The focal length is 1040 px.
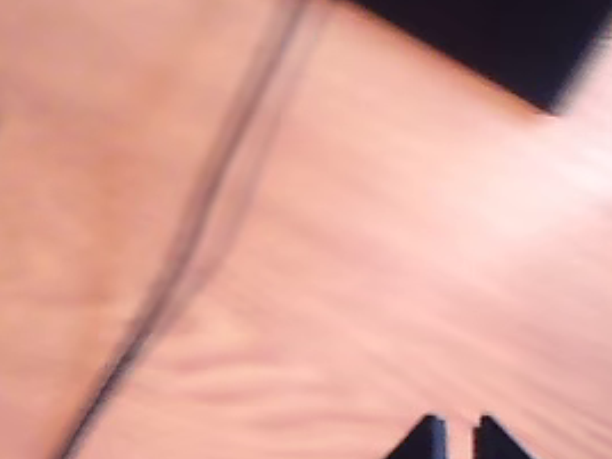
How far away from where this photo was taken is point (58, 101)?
43.3 centimetres

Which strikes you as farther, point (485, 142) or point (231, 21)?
point (231, 21)

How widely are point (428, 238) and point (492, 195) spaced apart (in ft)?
0.095

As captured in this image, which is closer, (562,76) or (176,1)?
(562,76)

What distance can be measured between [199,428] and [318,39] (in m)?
0.156

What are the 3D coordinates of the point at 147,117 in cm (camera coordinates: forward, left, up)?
(42.2, 6.2, 4.4)

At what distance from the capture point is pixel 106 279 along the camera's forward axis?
40.8 cm

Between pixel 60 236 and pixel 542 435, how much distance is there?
19.9cm

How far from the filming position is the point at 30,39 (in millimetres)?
443

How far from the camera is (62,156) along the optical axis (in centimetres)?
42.6

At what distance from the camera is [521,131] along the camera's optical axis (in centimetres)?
38.4

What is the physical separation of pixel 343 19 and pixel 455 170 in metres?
0.079

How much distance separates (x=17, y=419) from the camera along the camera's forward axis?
1.319ft

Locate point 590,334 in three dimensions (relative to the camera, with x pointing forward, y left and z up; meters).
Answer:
(0.359, -0.100, -0.037)

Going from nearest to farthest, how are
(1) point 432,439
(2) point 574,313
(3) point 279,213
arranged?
(1) point 432,439 < (2) point 574,313 < (3) point 279,213

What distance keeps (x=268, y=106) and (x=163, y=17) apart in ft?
0.199

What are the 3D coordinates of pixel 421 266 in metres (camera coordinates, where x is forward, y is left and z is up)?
(0.380, -0.042, -0.014)

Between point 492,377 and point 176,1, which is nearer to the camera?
point 492,377

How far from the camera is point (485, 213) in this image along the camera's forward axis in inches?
14.94

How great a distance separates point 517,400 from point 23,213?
20.5 cm

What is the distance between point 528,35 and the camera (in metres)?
0.388

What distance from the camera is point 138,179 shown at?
41.6 cm

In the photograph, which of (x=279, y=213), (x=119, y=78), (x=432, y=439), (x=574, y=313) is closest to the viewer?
(x=432, y=439)
